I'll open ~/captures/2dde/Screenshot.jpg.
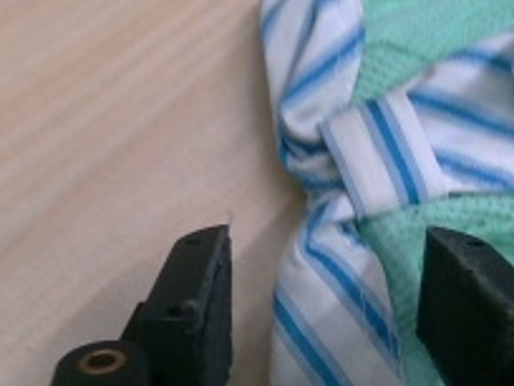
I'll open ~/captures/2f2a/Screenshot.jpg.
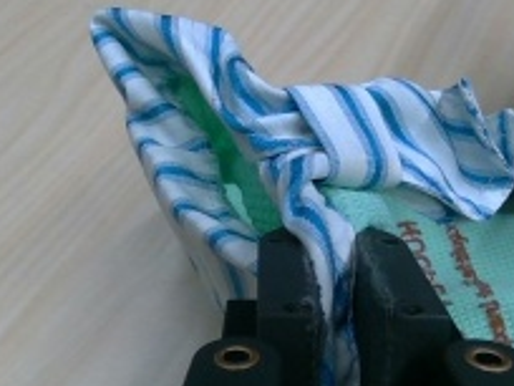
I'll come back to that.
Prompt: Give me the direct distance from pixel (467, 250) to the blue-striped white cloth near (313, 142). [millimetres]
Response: Roughly 136 mm.

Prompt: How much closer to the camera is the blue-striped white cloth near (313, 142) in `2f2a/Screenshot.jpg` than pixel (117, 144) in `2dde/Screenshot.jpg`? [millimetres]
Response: 45 mm.

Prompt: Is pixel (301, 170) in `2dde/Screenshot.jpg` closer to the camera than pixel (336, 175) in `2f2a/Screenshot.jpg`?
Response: No.

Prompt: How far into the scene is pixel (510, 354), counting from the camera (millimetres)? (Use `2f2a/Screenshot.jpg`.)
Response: Roughly 69 mm.

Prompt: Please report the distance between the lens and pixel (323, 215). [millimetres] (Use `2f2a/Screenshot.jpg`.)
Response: Roughly 95 mm.

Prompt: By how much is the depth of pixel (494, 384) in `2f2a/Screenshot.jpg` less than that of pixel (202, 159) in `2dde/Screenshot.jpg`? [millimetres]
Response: 83 mm.

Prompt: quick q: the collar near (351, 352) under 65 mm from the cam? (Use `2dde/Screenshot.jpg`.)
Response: No.

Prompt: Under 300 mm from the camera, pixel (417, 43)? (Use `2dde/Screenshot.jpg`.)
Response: Yes.

